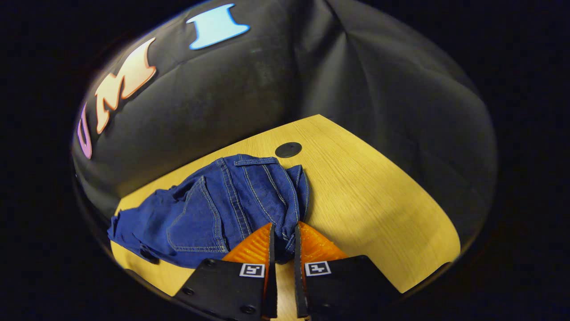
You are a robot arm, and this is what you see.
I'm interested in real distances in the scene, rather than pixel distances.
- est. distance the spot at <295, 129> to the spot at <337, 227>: 289 millimetres
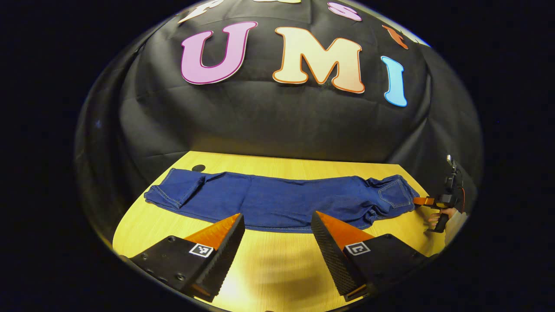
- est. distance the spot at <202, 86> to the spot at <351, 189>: 646 millimetres
